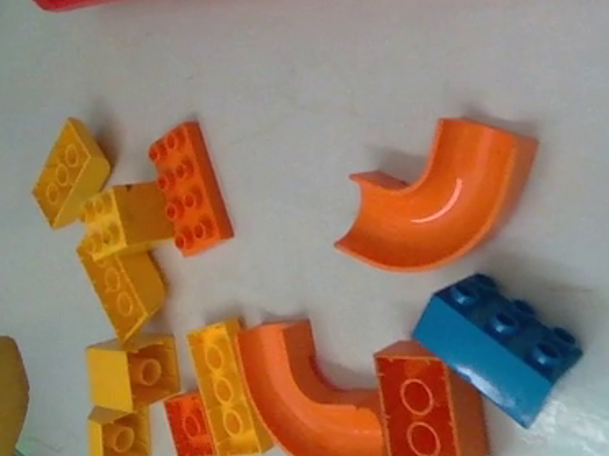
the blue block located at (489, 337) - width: 4.6 cm
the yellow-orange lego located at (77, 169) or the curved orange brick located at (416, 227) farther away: the yellow-orange lego
